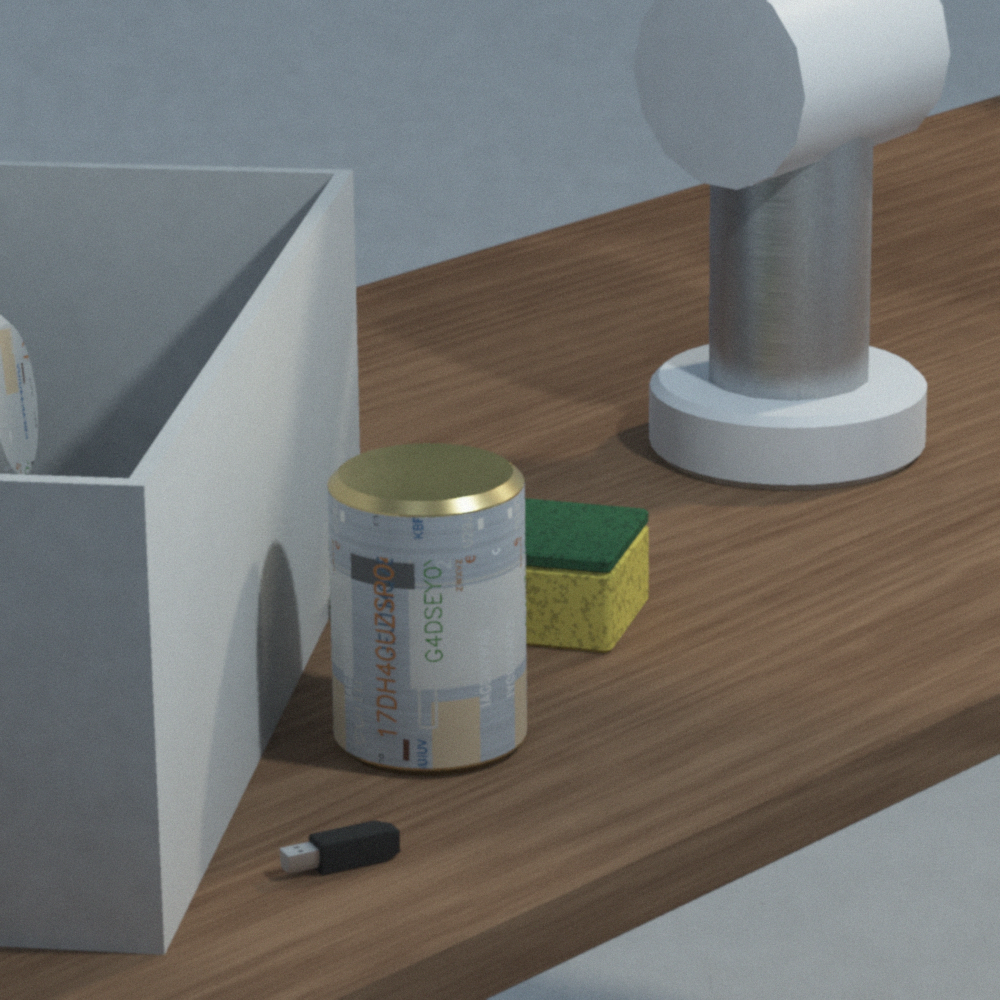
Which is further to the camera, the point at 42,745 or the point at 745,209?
the point at 745,209

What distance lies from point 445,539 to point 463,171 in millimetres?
3680

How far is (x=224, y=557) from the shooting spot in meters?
1.464

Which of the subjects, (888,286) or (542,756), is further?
(888,286)

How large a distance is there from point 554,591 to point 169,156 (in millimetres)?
3655

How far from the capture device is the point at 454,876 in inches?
56.83

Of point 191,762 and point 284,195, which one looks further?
point 284,195

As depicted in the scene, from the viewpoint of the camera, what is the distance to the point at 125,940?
4.551 feet

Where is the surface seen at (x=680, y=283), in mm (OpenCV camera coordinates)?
(95, -114, 2133)

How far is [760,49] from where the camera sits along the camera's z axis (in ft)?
5.782

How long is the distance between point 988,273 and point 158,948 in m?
0.888

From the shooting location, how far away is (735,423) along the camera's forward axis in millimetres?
1818

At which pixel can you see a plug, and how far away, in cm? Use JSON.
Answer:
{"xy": [343, 848], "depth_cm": 144.5}

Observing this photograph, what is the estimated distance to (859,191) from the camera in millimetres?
1817

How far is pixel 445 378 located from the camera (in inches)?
78.16

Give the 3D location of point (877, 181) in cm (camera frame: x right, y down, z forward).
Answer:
(21.6, -18.2, 232.0)

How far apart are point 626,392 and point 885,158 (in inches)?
18.21

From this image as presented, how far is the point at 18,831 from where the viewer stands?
4.523ft
